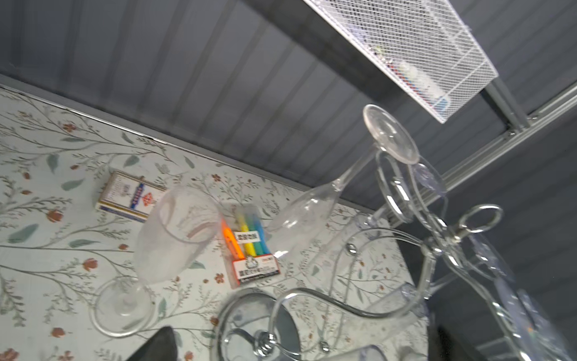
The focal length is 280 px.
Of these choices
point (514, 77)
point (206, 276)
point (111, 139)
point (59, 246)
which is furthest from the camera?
point (514, 77)

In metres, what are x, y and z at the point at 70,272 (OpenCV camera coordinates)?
(-0.260, 0.102, 0.349)

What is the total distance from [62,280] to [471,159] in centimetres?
94.3

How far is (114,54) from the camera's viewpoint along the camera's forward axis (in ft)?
1.509

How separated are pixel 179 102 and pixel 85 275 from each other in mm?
309

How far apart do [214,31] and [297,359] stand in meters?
0.503

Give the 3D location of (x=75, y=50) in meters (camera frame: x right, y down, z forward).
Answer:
(-0.326, -0.186, 0.448)

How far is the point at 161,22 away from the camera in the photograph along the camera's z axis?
1.421 ft

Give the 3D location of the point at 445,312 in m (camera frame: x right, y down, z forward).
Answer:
(0.453, 0.355, 0.776)

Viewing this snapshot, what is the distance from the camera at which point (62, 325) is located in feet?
1.044

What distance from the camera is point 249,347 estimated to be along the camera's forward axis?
404 millimetres

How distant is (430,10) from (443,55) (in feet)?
0.261

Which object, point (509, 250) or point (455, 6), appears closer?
point (455, 6)

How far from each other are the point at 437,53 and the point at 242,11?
0.305 metres

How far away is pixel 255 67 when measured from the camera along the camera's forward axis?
1.663ft

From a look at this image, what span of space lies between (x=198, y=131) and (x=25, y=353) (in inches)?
15.97

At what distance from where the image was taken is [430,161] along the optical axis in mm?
801

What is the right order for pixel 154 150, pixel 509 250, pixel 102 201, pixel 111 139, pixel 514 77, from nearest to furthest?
pixel 102 201 < pixel 111 139 < pixel 154 150 < pixel 514 77 < pixel 509 250

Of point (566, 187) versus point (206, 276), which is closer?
point (206, 276)

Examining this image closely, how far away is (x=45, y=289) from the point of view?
0.327 m

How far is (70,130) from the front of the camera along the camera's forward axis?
1.471ft

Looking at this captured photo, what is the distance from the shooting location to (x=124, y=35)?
44.1 cm
